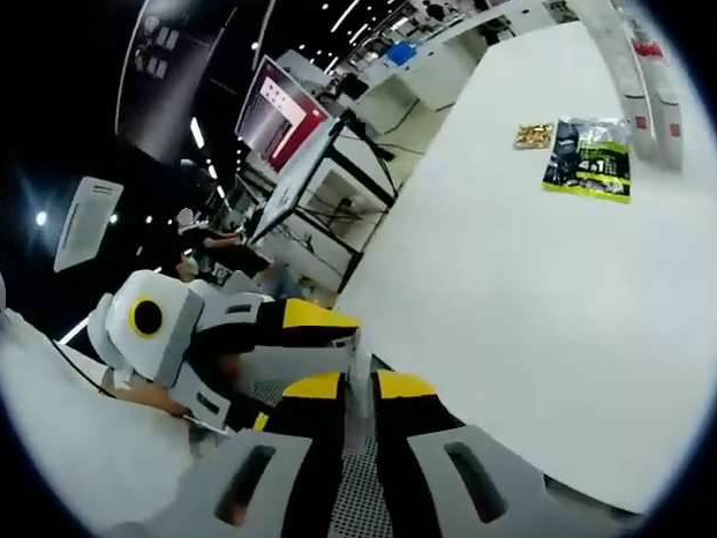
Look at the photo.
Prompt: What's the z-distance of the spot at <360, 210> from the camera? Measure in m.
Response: Estimated at 2.212 m.

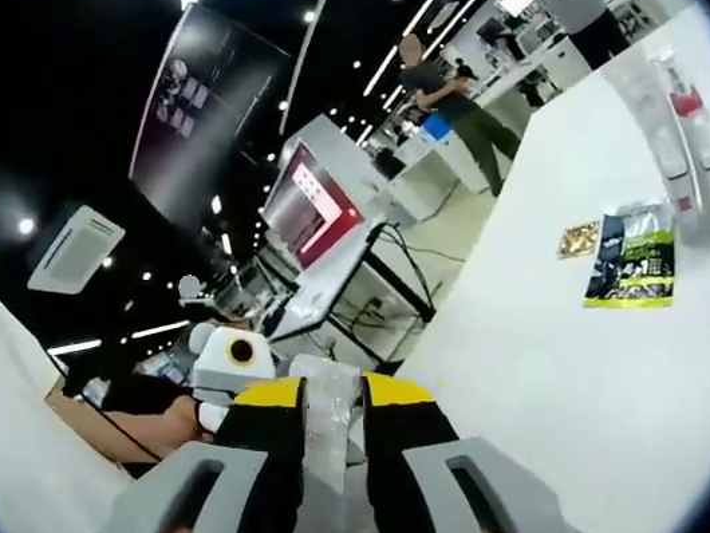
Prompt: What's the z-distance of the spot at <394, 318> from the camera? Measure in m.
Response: Estimated at 2.277 m.

